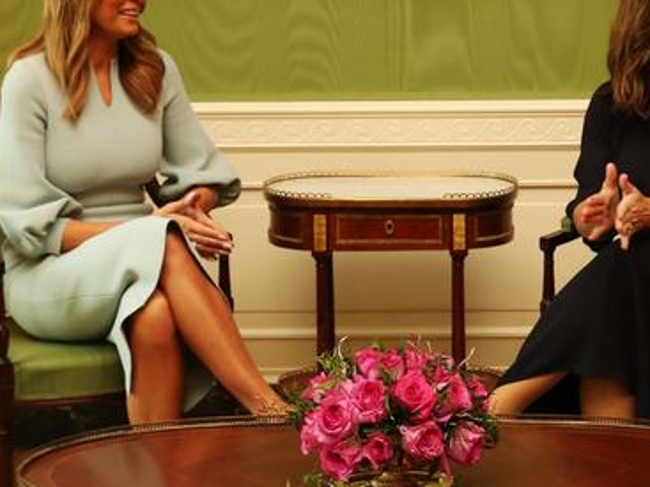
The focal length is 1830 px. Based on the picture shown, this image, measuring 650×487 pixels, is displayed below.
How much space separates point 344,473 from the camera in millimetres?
3050

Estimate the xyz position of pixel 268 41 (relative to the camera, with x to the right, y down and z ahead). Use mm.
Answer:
(-171, -612, 5545)

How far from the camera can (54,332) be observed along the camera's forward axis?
4.58 meters

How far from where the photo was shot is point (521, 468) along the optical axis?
331 centimetres

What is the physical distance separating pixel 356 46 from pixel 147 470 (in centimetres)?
247

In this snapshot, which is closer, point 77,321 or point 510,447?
point 510,447

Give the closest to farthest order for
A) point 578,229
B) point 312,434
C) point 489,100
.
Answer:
point 312,434
point 578,229
point 489,100

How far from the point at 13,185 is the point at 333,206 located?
820 mm

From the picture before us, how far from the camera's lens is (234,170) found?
5217 mm

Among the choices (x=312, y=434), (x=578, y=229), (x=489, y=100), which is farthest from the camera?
(x=489, y=100)

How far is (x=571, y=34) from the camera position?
18.0ft

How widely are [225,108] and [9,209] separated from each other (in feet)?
3.55

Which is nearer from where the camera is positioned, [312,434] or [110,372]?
[312,434]

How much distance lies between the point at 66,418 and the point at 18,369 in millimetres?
1222

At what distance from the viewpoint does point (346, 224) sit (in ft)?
15.7

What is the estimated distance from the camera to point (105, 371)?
449 cm

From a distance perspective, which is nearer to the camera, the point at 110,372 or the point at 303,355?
the point at 110,372

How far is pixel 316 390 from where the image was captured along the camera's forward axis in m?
3.13

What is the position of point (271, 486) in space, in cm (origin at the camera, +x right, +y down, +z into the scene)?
(-9, 42, 320)

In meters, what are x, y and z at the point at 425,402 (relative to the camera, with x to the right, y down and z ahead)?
(0.17, 0.27, 3.04)

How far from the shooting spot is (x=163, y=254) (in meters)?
4.47

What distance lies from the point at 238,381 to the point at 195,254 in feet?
1.11

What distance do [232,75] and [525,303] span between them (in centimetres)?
113
